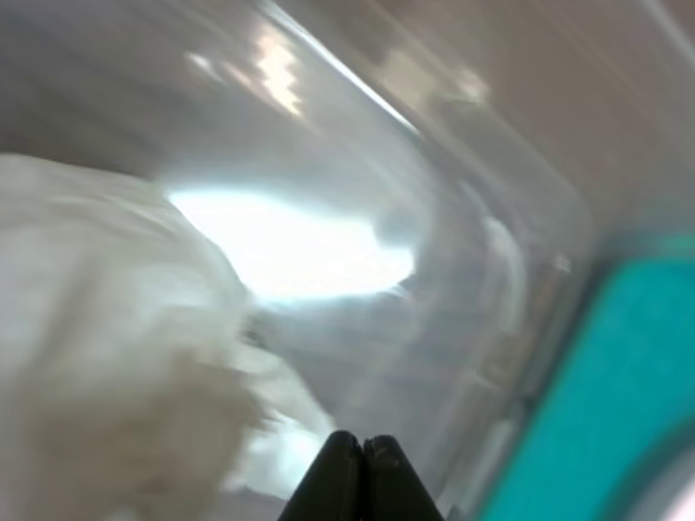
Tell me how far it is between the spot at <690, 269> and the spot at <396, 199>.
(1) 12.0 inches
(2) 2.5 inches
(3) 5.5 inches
3
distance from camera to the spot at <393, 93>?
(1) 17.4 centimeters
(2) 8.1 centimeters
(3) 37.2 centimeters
1
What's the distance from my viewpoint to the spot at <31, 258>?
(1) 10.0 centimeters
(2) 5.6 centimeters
1
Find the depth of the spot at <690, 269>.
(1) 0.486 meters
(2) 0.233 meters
2
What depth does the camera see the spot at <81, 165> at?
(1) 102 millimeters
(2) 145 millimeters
2
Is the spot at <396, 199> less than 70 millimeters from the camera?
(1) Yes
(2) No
2
